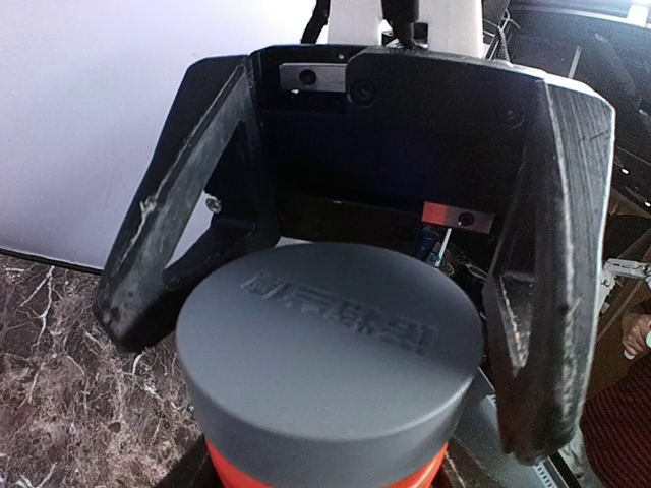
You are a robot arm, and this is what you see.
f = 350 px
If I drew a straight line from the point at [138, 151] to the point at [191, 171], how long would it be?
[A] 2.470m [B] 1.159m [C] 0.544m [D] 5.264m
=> [C] 0.544m
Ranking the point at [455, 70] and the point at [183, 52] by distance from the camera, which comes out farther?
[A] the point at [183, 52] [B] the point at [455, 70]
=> [A] the point at [183, 52]
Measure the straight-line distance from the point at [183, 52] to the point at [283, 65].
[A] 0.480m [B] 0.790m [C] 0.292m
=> [A] 0.480m
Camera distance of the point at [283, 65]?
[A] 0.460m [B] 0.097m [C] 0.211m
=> [B] 0.097m
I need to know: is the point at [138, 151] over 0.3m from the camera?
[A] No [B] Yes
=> [B] Yes
